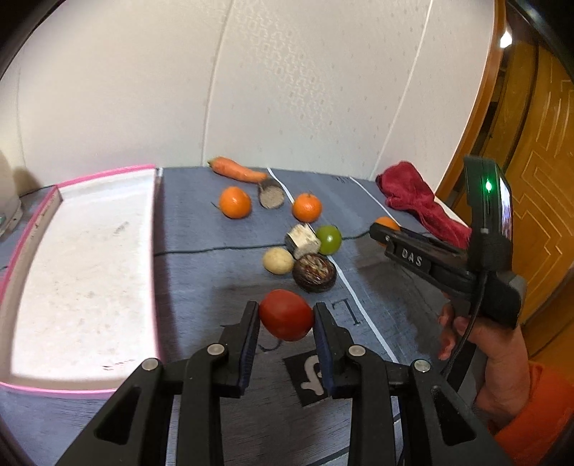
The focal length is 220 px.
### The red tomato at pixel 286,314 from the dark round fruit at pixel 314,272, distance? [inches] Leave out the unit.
3.9

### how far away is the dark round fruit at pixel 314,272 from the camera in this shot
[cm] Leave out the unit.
20.1

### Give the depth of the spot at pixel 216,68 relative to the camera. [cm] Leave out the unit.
23.9

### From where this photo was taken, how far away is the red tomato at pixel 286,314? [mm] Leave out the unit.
107

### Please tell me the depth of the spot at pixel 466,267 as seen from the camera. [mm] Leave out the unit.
109

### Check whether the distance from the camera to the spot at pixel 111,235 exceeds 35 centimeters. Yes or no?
no

